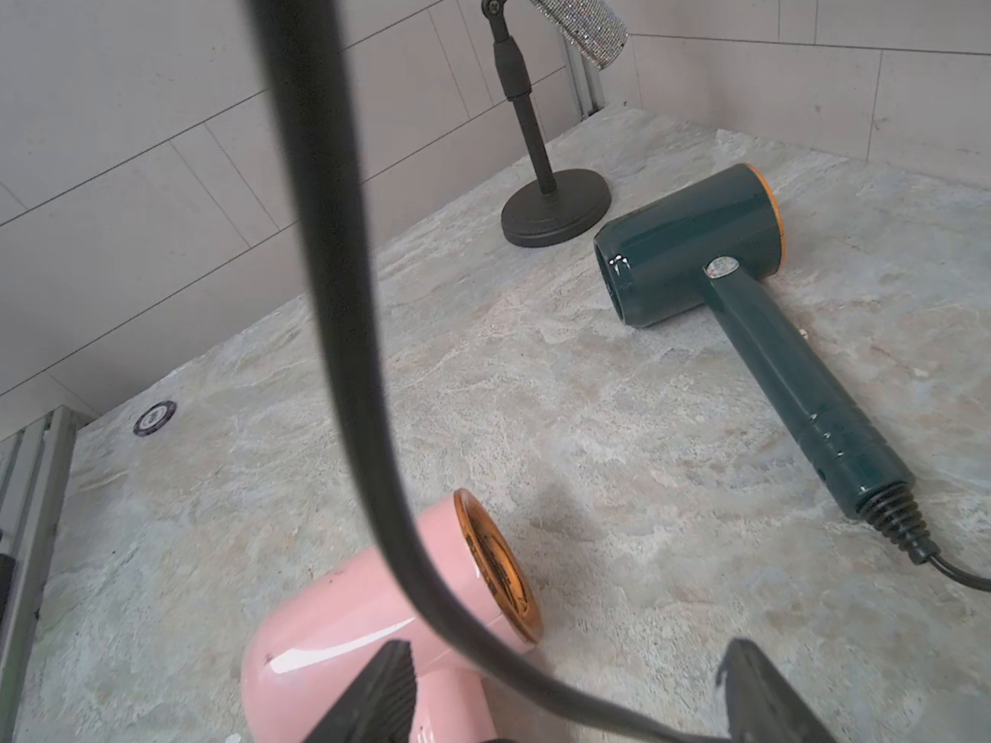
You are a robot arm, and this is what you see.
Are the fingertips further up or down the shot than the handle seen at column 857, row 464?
Down
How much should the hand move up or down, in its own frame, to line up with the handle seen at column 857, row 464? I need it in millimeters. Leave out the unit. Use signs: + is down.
53
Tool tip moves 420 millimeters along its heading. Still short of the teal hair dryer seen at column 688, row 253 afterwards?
No
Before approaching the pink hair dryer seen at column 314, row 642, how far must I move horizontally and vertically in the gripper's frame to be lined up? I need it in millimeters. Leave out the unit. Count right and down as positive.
[-105, 101]
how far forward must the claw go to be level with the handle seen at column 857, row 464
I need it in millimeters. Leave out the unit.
131
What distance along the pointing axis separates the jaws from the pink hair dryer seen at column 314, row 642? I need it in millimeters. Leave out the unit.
80
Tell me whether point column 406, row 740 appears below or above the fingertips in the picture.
Below
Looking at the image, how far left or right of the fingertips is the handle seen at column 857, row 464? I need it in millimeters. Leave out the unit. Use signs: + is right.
131
